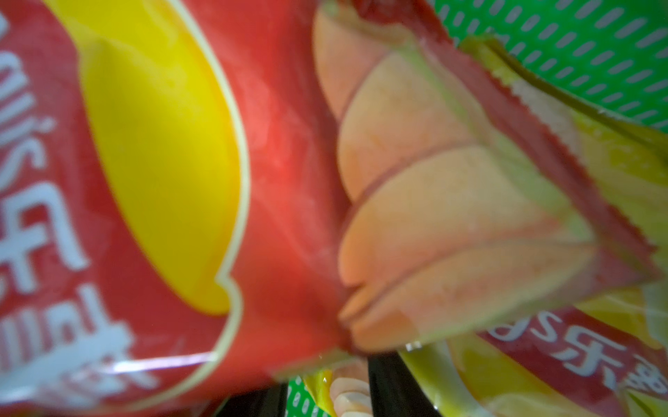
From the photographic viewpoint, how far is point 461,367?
0.092m

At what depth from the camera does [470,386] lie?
0.090 metres

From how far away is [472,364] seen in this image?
0.300 feet

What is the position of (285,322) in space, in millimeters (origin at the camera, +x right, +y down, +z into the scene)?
(-12, 30, 66)

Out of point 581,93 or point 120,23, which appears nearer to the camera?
point 120,23

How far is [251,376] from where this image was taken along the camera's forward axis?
6.6 cm

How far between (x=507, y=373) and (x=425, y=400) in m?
0.052

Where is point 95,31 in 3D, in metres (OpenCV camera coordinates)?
(-0.054, -0.038, 0.053)

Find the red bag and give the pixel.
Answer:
(282, 181)

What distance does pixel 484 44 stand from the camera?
98mm

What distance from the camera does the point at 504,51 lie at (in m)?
0.098

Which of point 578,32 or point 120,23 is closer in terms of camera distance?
point 120,23

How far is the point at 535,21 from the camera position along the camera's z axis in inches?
3.52

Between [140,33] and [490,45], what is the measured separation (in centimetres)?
12.3

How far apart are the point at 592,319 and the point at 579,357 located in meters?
0.015

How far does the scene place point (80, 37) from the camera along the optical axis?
0.053m

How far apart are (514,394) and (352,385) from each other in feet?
0.239
